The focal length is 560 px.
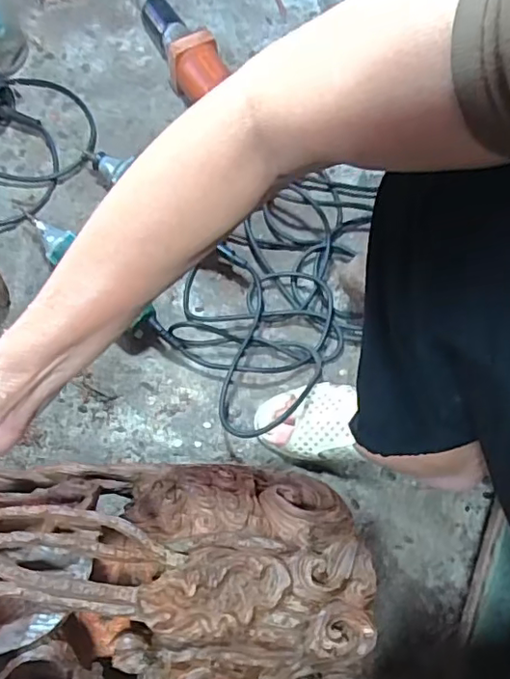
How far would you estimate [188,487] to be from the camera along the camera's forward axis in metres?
0.415

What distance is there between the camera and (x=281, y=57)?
0.304m

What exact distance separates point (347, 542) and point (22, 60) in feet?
2.728

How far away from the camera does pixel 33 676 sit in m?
0.325

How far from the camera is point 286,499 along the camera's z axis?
0.427m

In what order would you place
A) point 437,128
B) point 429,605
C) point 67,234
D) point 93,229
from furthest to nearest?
point 67,234 > point 429,605 > point 93,229 > point 437,128

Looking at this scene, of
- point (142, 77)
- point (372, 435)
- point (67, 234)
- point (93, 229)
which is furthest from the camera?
point (142, 77)

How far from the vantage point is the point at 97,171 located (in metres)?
0.786

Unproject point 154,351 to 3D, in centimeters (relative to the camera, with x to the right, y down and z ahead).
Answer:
(-12.6, 1.8, 69.6)

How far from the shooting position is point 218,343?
27.76 inches

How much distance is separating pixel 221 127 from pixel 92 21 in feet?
2.505

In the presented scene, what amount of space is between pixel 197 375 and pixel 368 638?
380 mm

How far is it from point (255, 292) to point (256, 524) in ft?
1.285

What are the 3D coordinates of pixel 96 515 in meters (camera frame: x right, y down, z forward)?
(-0.106, 0.118, 0.353)

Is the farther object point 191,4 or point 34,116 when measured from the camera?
point 191,4

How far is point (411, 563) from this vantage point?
1.964 ft

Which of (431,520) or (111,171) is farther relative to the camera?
(111,171)

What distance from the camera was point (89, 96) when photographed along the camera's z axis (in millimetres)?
860

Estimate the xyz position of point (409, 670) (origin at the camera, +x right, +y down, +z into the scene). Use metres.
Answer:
(0.158, 0.338, 0.548)

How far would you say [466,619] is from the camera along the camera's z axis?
20.45 inches

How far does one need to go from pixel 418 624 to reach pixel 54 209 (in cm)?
67.9

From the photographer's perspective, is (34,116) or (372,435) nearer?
(372,435)

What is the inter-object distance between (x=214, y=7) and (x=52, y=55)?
0.268m
